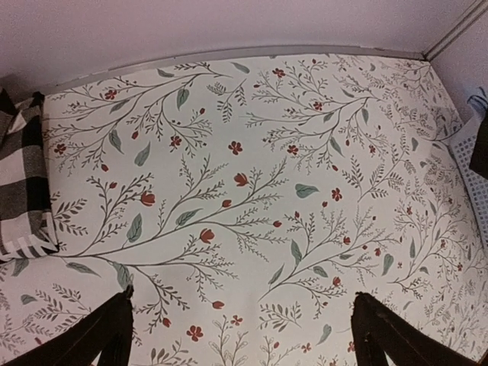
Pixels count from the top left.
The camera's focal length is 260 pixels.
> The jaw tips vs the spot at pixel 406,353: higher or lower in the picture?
Higher.
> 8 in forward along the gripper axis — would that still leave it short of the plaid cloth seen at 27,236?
No.
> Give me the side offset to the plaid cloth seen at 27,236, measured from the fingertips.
Left by 8.3 in.
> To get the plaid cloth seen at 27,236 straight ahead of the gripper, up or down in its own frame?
Down.
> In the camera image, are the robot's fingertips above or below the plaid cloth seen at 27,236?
Below.
